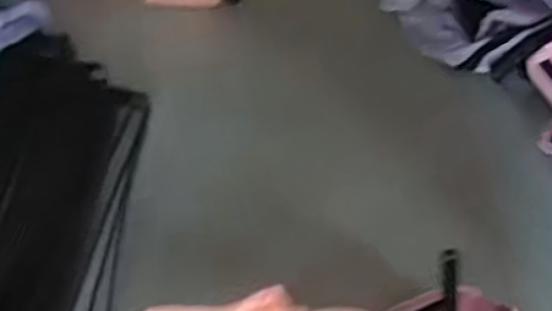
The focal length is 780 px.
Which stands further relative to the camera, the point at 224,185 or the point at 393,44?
the point at 393,44

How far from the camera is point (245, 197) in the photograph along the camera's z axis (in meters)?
0.79

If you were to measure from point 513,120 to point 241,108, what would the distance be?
0.30m

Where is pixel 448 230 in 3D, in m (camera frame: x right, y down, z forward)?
(0.178, 0.078, 0.831)

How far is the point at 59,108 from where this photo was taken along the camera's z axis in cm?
71.8

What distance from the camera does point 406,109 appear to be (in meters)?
0.92

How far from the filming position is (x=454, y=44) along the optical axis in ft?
2.97

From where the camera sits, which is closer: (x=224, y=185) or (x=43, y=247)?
(x=43, y=247)

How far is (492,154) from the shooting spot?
85.9 centimetres

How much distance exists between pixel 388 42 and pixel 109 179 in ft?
1.26

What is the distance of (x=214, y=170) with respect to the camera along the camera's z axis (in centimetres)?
79.6

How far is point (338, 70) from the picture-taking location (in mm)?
947

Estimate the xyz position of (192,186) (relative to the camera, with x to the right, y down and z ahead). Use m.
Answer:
(-0.082, 0.031, 0.765)

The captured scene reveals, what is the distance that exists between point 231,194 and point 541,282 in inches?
12.03

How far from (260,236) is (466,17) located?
0.37 m

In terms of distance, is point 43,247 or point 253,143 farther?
point 253,143

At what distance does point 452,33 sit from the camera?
909 millimetres

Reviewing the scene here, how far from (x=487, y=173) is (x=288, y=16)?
0.985 feet

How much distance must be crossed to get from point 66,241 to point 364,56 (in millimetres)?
435

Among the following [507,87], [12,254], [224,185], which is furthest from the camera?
[507,87]

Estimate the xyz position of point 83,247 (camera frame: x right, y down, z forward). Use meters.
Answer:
(-0.173, 0.083, 0.695)

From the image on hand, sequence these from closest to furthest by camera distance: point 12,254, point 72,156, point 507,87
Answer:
point 12,254, point 72,156, point 507,87

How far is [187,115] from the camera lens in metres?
0.82
